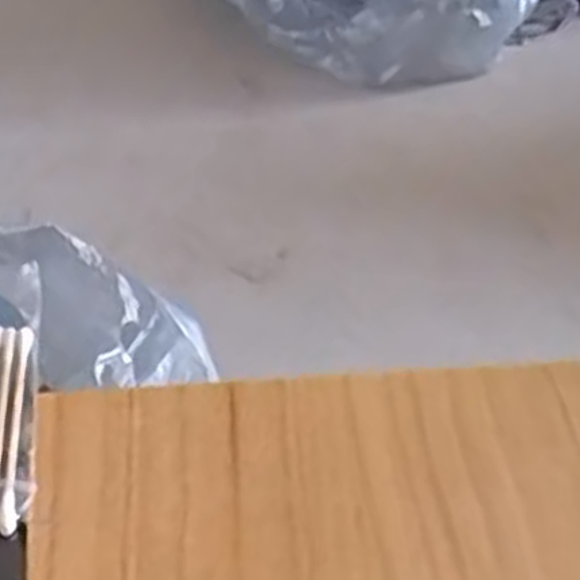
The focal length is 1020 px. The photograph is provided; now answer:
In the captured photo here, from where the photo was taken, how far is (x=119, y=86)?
1279 millimetres

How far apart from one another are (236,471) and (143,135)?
3.122 feet

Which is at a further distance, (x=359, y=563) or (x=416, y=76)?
(x=416, y=76)

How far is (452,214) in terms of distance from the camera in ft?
3.626

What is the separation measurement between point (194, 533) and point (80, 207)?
0.840 m

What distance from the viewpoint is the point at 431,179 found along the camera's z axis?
3.744 feet

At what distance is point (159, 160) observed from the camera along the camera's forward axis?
116.1 centimetres

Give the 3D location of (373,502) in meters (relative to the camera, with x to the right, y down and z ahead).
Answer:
(0.023, 0.059, 0.289)

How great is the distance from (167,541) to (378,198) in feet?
2.777

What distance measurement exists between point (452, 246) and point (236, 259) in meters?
0.222

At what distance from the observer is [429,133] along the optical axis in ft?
3.934

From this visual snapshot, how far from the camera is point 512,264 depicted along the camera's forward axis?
106.5cm

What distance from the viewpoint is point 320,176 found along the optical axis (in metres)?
1.117

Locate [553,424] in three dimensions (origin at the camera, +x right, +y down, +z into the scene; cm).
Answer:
(7.7, 4.0, 31.1)

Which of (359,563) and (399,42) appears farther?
(399,42)

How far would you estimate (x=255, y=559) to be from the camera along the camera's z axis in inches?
10.75

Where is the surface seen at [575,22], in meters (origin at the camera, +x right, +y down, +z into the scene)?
(0.370, -0.351, 1.396)

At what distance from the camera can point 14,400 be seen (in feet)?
0.976

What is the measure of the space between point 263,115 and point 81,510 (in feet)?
3.110

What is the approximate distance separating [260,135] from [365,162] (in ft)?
0.411
